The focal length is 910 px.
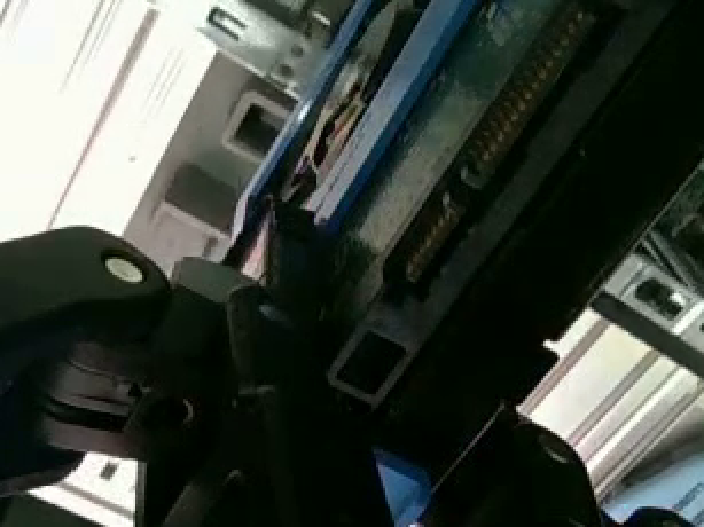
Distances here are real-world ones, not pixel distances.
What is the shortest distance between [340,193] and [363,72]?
36mm

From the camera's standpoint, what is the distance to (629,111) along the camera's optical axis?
0.102 metres

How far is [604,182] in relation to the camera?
10.6 cm

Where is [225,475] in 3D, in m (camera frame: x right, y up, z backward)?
(-0.013, -0.022, -0.093)

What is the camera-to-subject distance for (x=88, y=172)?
0.489 m

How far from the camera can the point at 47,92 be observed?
1.536 feet

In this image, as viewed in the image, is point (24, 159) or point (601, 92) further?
point (24, 159)

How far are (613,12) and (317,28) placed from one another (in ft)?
0.673

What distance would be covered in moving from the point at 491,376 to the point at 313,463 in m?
0.038

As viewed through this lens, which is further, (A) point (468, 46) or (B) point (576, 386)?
(B) point (576, 386)

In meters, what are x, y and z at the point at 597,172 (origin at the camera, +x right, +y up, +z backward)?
(0.028, 0.010, -0.106)

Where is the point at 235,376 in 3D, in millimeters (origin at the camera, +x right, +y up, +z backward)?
(-14, -13, -106)

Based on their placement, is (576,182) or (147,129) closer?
(576,182)

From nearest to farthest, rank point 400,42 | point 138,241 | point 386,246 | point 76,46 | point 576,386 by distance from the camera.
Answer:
point 386,246 → point 400,42 → point 76,46 → point 138,241 → point 576,386

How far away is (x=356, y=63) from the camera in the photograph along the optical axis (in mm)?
188

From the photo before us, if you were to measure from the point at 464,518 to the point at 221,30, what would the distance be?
20.3 cm

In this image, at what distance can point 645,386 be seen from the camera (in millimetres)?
555

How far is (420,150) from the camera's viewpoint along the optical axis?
130 mm

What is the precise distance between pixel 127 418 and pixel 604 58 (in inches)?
2.67

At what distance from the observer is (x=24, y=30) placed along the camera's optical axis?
17.90 inches

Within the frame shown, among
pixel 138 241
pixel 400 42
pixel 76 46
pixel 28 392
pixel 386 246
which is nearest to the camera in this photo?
pixel 28 392

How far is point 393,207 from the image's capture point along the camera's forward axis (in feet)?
0.420
